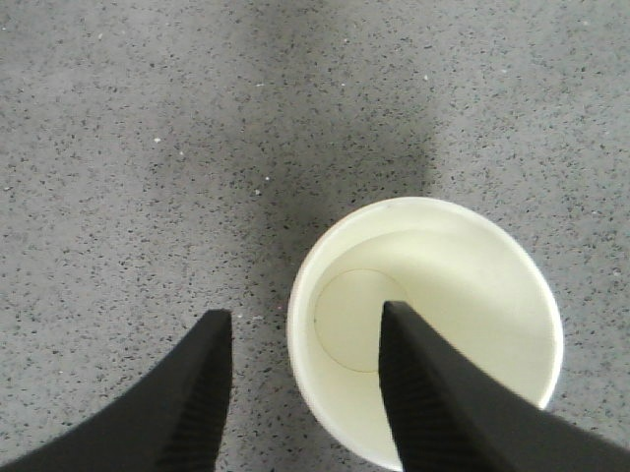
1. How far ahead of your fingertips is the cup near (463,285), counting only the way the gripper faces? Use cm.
6.3
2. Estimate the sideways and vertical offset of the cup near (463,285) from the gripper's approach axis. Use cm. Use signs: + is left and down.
(-6.3, 2.2)
